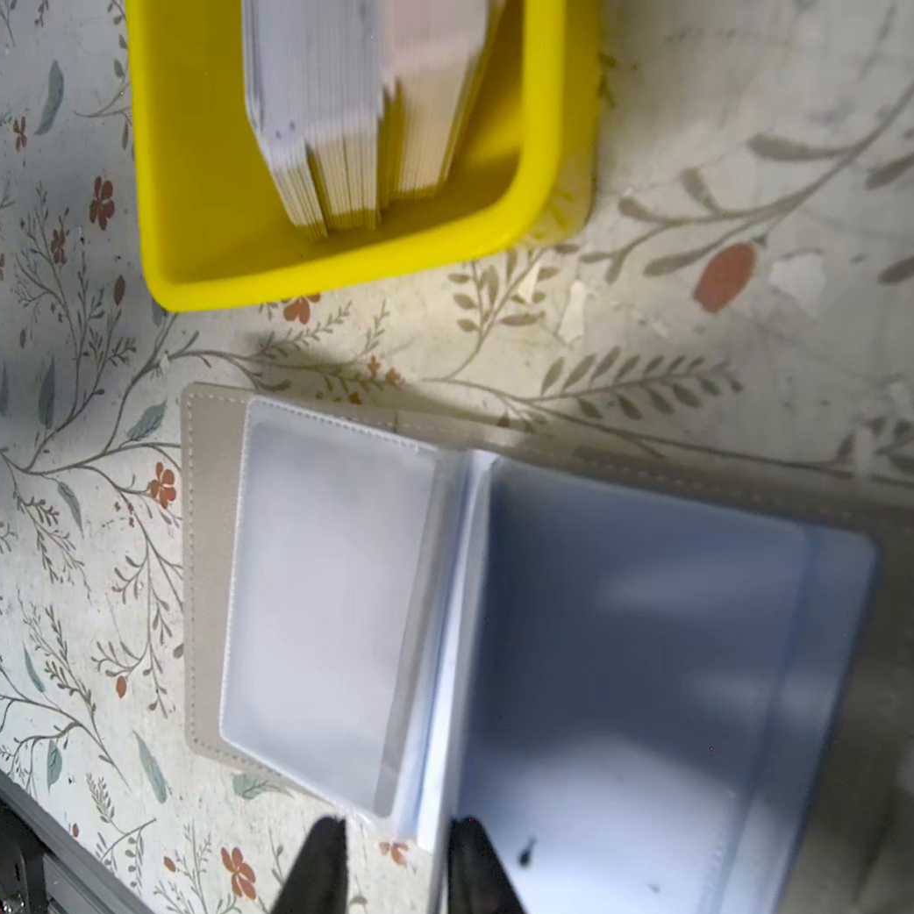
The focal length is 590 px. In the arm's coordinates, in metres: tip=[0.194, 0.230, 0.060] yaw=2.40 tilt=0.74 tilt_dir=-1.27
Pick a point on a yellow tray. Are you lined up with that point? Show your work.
Yellow tray: pixel (225, 253)
Going straight down, the gripper lands at: (510, 744)
Error right in the image ≈ -0.061 m
Error up in the image ≈ 0.099 m
Image right, in the arm's axes = (cos(yaw), sin(yaw)) = (cos(2.40), sin(2.40)) = (-0.737, 0.675)
Image up, in the arm's axes = (-sin(yaw), cos(yaw)) = (-0.675, -0.737)
Move = error right × image right + error up × image up = -0.061 × (-0.737, 0.675) + 0.099 × (-0.675, -0.737) = (-0.022, -0.114) m
Target = tip + move = (0.194, 0.230) + (-0.022, -0.114) = (0.172, 0.116) m
Distance to move = √((-0.022)² + (-0.114)²) = 0.116 m
Lined up (within 0.02 m)? 0.116 ≥ 0.02, so no
